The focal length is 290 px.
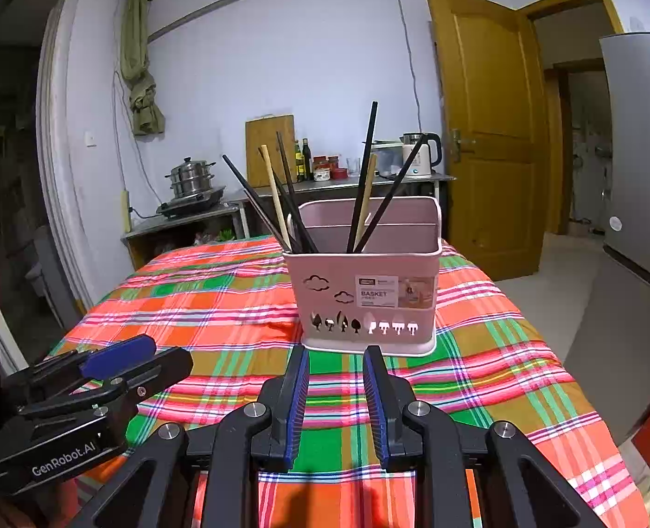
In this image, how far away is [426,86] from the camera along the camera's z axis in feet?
5.04

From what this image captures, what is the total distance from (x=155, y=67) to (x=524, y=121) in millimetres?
2429

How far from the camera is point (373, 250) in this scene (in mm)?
282

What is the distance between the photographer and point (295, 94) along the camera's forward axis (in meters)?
1.55

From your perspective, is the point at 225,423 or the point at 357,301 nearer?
the point at 225,423

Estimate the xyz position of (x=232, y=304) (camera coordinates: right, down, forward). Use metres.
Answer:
(-0.137, 0.059, 0.406)

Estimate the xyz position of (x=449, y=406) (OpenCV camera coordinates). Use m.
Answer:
(0.103, 0.116, 0.199)

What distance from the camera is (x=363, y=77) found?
4.967 feet

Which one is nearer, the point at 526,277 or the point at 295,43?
the point at 295,43

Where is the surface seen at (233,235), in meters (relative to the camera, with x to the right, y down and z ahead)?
(-0.473, -0.150, 1.427)

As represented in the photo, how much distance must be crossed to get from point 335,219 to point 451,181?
1.35 meters

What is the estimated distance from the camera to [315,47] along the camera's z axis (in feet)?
4.69

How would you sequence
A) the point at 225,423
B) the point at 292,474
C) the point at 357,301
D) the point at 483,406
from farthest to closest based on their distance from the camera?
the point at 357,301
the point at 483,406
the point at 292,474
the point at 225,423

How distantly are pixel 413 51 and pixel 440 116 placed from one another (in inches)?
19.46

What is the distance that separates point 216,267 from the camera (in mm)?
544

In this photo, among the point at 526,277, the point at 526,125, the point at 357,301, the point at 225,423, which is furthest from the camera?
the point at 526,277

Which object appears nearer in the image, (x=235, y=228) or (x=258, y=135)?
(x=235, y=228)

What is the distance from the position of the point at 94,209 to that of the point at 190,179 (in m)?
0.56

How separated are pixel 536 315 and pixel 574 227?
6.784 feet

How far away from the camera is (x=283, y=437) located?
0.07 meters

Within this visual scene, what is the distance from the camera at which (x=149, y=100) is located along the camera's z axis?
1379mm

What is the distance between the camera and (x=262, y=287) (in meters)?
0.44

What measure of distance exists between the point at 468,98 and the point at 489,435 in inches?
67.20
